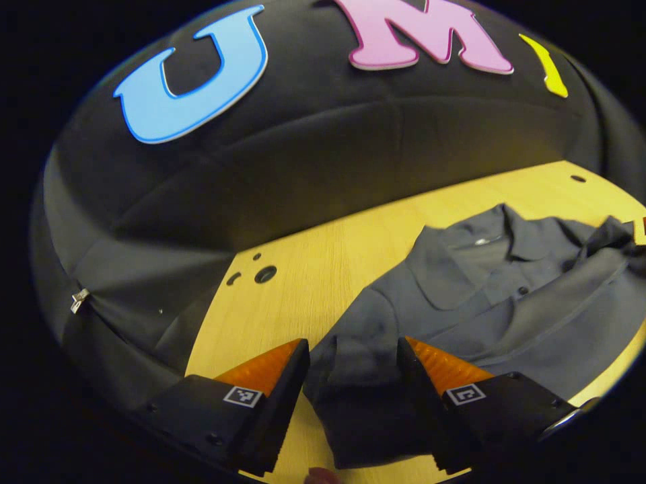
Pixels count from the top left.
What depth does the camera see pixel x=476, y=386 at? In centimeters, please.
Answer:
5.3 cm, roughly.
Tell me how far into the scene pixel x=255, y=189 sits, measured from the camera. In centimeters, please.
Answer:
Somewhere near 41.3 cm.
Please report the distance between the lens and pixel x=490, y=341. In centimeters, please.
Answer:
It's about 14.7 cm away.
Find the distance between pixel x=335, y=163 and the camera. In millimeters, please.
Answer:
Maybe 380 mm.
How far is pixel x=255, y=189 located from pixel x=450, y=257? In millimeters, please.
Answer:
About 377 mm, straight-line.
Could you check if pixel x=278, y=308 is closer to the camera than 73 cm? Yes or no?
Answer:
yes
